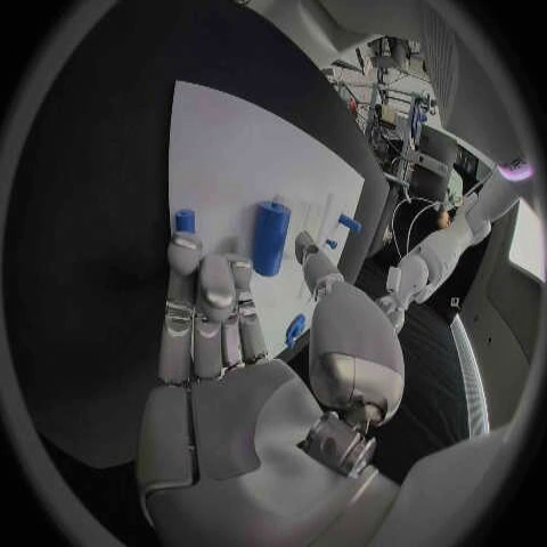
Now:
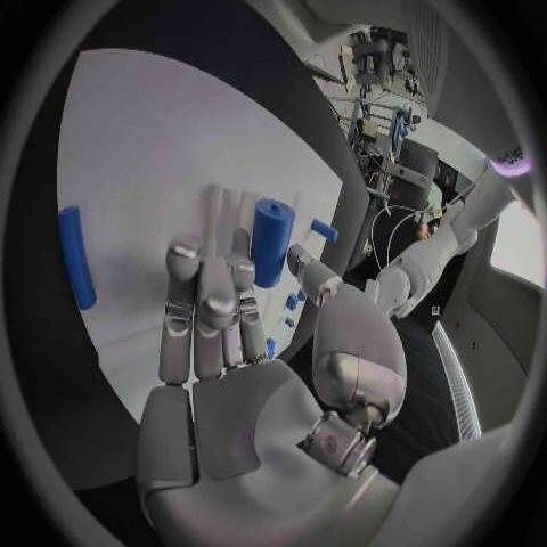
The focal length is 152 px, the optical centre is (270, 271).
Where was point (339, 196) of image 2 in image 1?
[361, 192]
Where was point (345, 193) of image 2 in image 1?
[366, 187]
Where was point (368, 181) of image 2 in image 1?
[388, 168]
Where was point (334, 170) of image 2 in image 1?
[355, 168]
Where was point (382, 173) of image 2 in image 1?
[402, 160]
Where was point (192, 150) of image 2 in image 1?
[260, 171]
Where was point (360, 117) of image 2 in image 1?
[379, 103]
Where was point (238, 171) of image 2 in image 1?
[289, 184]
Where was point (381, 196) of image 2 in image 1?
[401, 184]
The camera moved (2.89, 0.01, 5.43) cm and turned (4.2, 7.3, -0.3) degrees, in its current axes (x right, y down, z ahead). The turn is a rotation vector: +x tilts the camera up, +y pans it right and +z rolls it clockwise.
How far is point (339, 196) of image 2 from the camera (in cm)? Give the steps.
Same point in image 1: (361, 192)
Lens distortion: too large to triangulate
Estimated depth ≈ 29.3 cm
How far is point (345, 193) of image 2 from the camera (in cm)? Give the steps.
Same point in image 1: (366, 187)
Lens distortion: too large to triangulate
Estimated depth ≈ 31.5 cm
